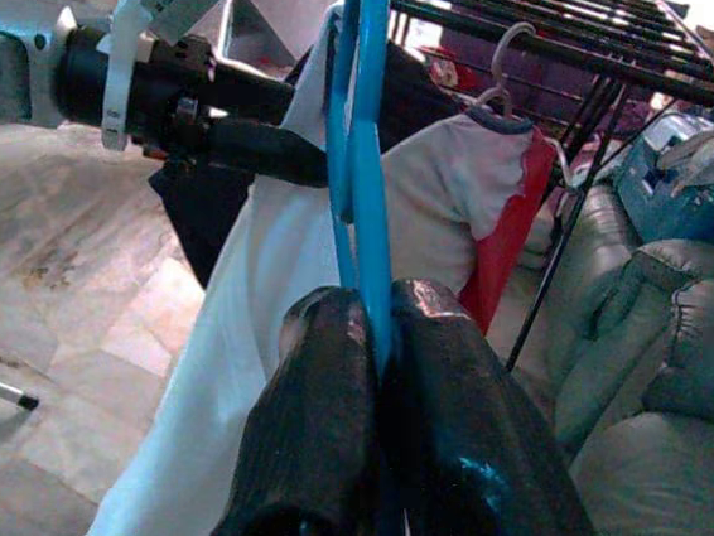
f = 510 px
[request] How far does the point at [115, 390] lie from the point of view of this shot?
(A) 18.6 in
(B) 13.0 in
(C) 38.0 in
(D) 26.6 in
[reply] (C) 38.0 in
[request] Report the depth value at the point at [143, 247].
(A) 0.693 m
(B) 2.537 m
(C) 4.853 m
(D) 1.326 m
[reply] (D) 1.326 m
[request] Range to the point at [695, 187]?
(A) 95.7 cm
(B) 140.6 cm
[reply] (A) 95.7 cm
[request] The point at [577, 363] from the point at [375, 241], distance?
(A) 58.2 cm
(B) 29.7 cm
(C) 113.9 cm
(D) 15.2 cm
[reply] (C) 113.9 cm
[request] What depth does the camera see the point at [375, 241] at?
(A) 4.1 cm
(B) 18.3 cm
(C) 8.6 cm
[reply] (C) 8.6 cm
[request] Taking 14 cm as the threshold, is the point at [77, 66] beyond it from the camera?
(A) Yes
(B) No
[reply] (A) Yes
